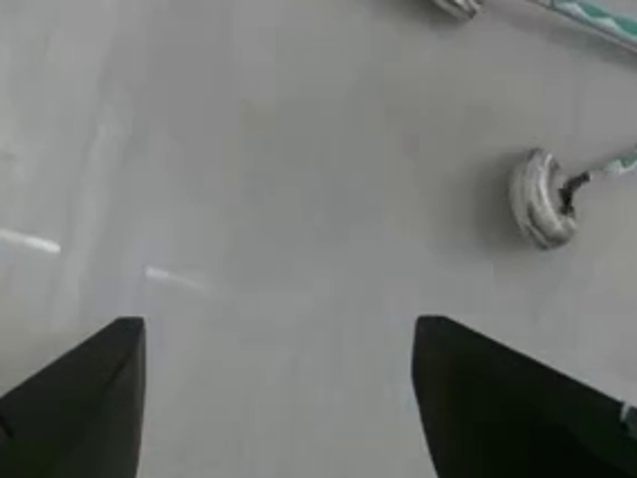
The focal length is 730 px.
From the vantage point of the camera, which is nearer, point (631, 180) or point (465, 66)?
point (465, 66)

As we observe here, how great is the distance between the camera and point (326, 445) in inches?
8.72

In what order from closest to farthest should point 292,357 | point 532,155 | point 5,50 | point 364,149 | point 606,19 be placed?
point 5,50
point 292,357
point 364,149
point 532,155
point 606,19

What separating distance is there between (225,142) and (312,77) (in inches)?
1.61

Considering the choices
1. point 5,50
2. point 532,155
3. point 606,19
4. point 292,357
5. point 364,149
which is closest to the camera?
point 5,50

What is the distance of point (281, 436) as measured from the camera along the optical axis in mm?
213

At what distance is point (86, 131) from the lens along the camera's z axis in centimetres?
19.2

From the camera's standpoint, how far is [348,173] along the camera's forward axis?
0.239 metres

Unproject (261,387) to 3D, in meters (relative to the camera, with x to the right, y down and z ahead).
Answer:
(-0.017, 0.043, 0.212)

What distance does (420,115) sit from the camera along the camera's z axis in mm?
260

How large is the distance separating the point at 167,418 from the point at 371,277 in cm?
8.1

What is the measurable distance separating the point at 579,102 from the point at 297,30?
0.435 feet

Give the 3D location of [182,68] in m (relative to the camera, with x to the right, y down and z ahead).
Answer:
(-0.041, -0.051, 0.211)

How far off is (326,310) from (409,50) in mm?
99

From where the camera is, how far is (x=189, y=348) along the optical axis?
20.1 centimetres

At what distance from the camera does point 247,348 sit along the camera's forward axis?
211 millimetres

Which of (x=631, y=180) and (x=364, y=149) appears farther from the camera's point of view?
(x=631, y=180)

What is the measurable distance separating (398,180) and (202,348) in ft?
0.299

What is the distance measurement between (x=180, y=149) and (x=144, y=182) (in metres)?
0.016

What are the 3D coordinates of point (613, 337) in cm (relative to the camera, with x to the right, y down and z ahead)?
(11.1, 3.8, 29.9)

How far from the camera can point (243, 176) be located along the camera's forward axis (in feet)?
0.714

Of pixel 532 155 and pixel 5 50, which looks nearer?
pixel 5 50

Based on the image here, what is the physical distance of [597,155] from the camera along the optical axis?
309 millimetres
